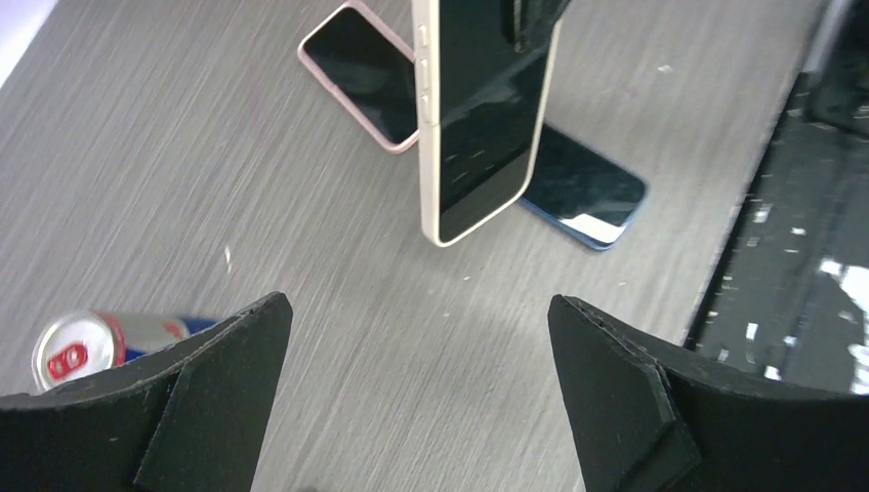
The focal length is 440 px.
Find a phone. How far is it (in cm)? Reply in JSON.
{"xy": [357, 56], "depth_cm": 41.2}
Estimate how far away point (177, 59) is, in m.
0.447
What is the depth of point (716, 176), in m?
0.363
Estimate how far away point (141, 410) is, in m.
0.069
